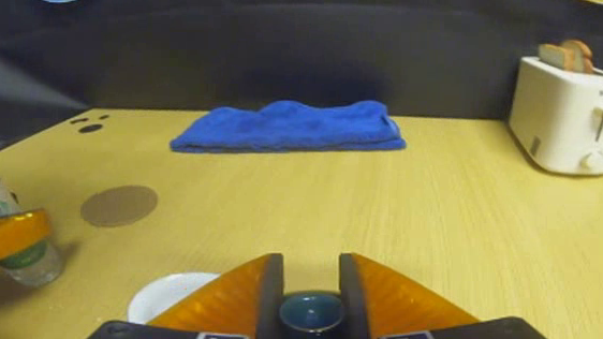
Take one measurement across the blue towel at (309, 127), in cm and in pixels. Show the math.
Physical size ≈ 33.6 cm
Edge pixels: (189, 127), (398, 127)
Size in the image = 398 - 189 = 209 px
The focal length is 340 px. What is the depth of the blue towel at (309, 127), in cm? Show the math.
Distance from the camera = focal length × physical size / size in the image = 340 × 33.6 / 209 = 54.7 cm
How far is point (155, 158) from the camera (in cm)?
48.1
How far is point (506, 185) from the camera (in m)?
0.371
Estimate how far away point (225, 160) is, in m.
0.475
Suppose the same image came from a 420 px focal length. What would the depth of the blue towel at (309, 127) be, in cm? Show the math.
Distance from the camera = focal length × physical size / size in the image = 420 × 33.6 / 209 = 67.5 cm
